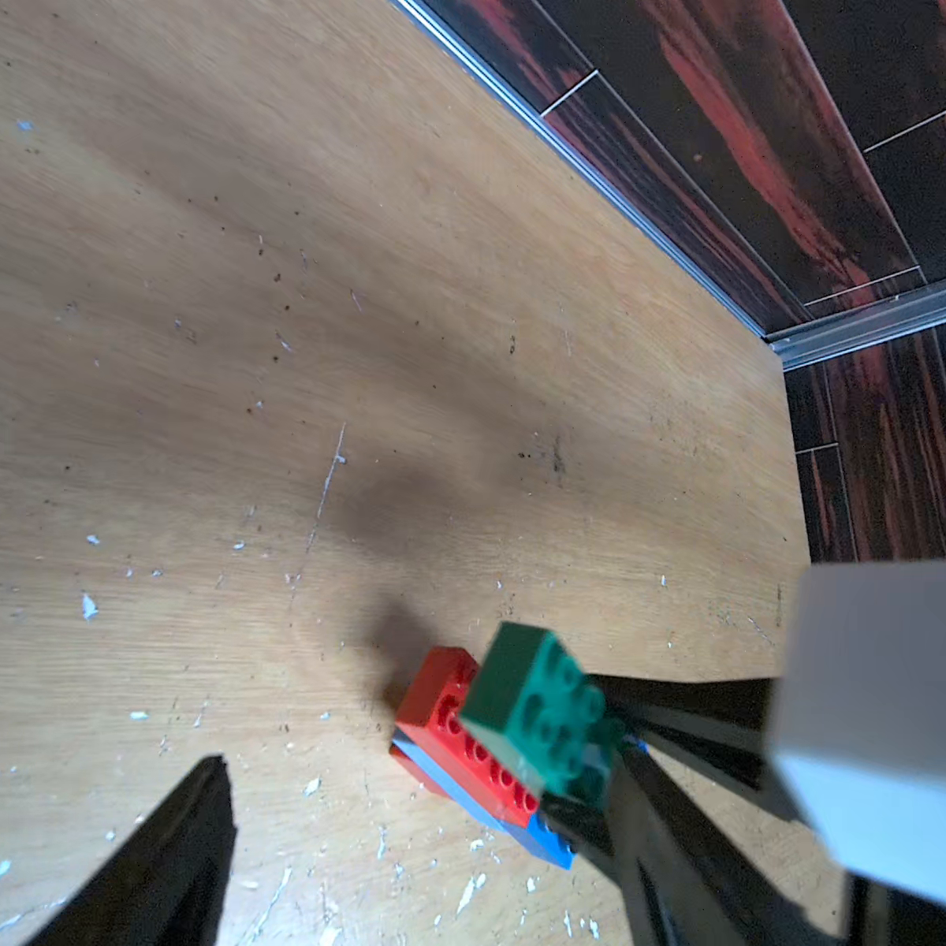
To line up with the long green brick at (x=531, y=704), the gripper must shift right.
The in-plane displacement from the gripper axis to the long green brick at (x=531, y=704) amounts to 1.4 in to the right and 1.3 in down.
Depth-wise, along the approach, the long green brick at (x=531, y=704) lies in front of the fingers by 1.8 in.
